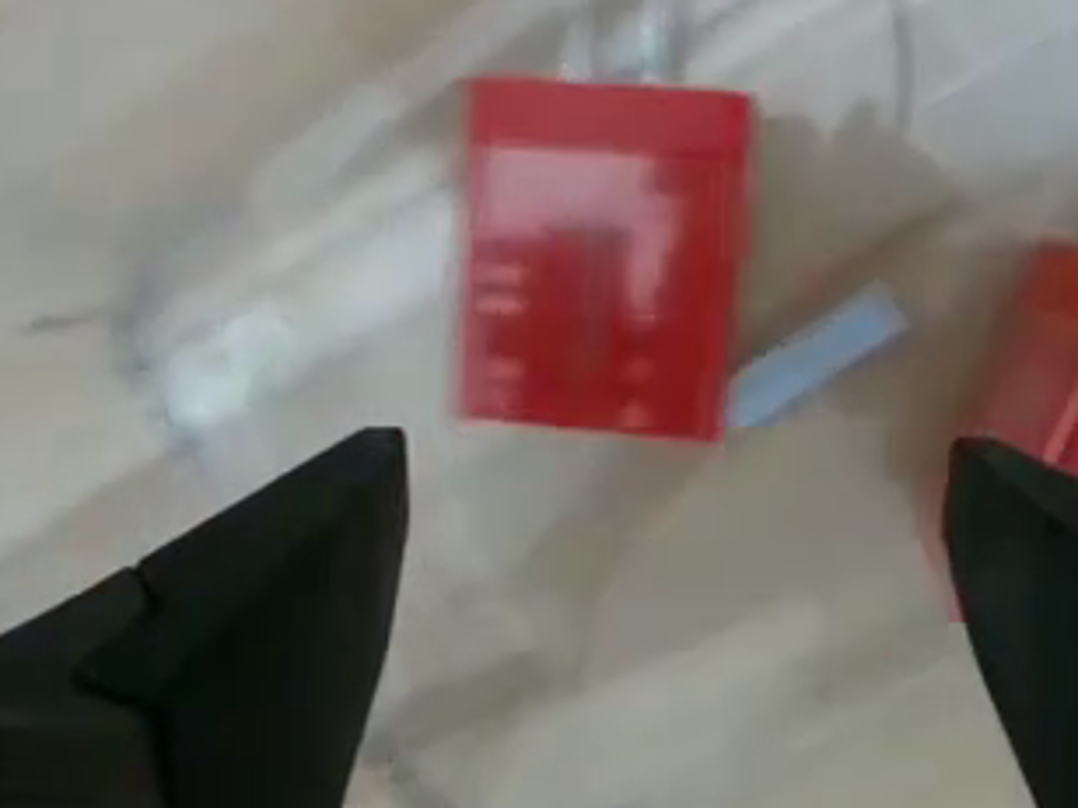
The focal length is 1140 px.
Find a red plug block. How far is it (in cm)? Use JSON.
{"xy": [607, 169], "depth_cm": 17.5}
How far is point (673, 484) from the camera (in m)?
0.210
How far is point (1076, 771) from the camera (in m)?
0.083
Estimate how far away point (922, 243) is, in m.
0.200
